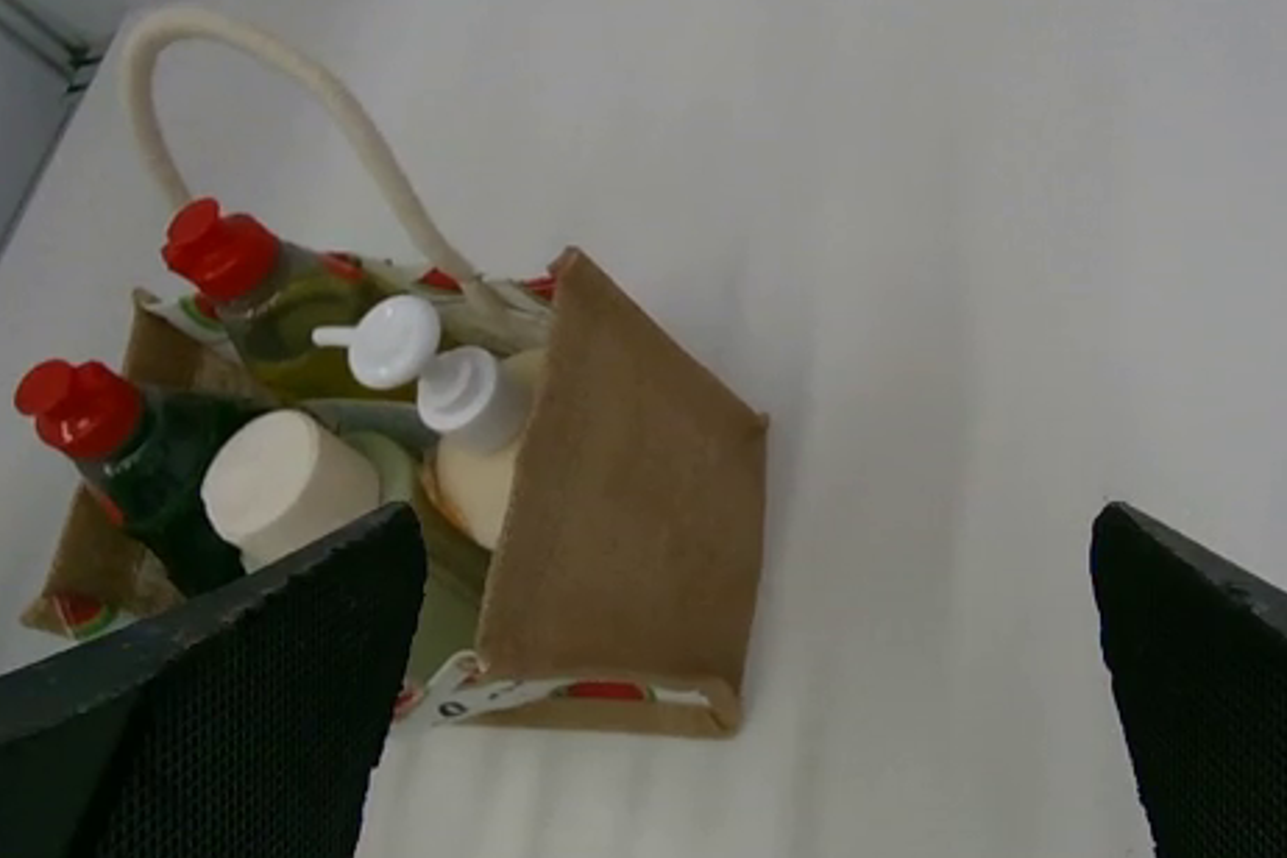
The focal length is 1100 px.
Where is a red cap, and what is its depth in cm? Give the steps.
Location: (227, 252)
Edge pixels: (199, 288), (235, 216)
Size in pixels = √((235 - 199)² + (288 - 216)²) = 80 px
Actual size ≈ 2.6 cm
Distance from the camera = focal length · actual size / size in pixels = 1100 · 2.6 / 80 = 35.8 cm
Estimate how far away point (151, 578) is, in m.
0.407
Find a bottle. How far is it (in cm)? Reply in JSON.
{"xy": [146, 447], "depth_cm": 35.9}
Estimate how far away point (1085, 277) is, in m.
0.460
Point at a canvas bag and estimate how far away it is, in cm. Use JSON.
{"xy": [617, 614], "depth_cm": 35.7}
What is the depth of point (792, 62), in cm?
58.0
